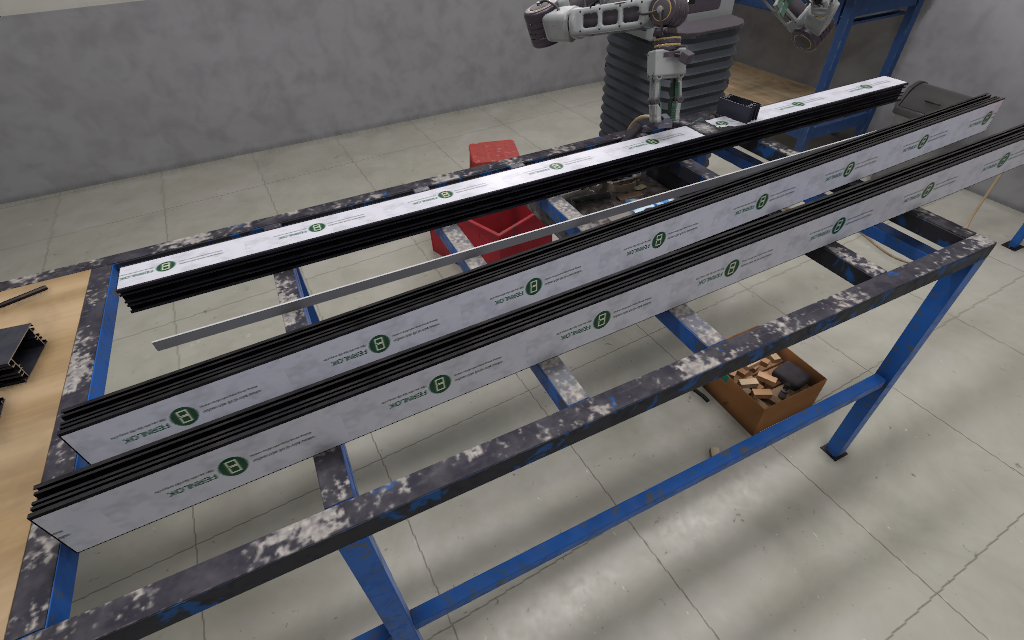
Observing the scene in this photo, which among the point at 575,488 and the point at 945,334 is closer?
the point at 575,488

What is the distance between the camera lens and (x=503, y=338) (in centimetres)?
76.0

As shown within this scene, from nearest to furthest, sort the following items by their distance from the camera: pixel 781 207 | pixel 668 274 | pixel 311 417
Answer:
pixel 311 417
pixel 668 274
pixel 781 207

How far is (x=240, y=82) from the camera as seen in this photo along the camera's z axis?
311.8 centimetres

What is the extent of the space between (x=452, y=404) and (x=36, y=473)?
3.773 ft

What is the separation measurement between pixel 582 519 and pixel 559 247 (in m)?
0.874

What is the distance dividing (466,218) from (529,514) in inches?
33.89

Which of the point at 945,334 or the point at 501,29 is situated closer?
the point at 945,334

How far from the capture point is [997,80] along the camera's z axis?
2.465m

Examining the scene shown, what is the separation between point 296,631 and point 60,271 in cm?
99.2

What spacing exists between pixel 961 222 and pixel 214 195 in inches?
156.88

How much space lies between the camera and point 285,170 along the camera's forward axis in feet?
10.398

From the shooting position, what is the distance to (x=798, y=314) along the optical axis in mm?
906

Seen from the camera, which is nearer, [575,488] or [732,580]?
[732,580]

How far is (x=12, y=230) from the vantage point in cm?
273.9

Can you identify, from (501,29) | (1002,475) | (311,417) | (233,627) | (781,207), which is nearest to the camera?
(311,417)

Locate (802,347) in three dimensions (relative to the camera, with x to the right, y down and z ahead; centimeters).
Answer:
(109.5, 10.4, 190.9)

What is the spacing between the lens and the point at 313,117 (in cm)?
341.7

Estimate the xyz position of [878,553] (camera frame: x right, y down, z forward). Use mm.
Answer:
(976, 622, 1349)

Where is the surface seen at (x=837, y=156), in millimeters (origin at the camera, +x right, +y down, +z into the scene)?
(743, -373, 1156)

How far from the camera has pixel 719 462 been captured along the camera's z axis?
3.813ft

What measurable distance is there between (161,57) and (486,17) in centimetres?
201.8

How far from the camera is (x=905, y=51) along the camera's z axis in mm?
2773
